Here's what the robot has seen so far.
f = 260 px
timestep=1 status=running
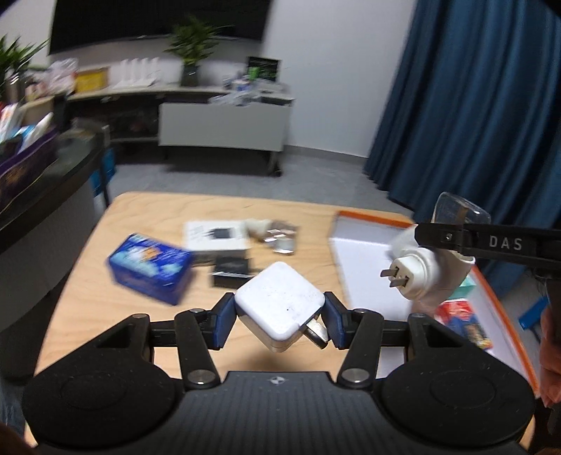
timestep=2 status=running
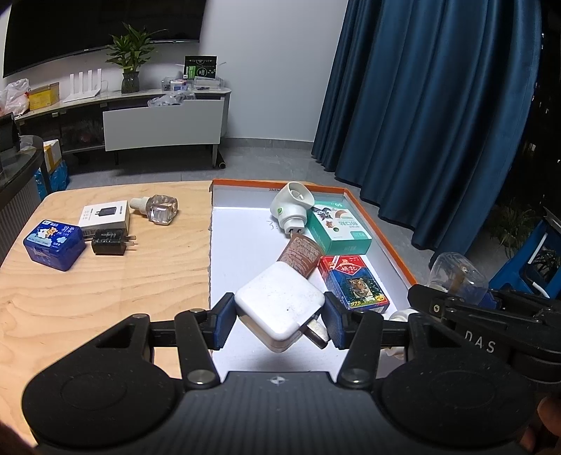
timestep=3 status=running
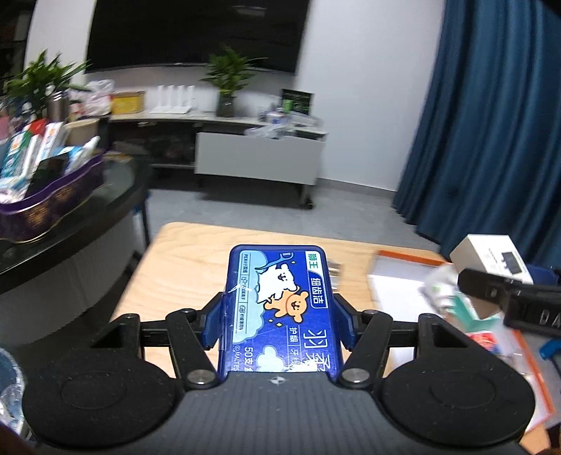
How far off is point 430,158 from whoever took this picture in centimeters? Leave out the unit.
139.7
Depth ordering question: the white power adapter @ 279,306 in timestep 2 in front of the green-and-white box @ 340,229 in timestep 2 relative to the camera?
yes
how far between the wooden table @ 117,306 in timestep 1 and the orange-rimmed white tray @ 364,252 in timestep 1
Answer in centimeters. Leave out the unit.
34.6
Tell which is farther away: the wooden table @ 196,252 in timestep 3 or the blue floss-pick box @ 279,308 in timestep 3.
wooden table
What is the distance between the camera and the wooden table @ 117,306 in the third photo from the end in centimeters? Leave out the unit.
23.4
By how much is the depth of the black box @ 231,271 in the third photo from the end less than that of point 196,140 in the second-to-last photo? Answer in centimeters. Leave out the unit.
92.4
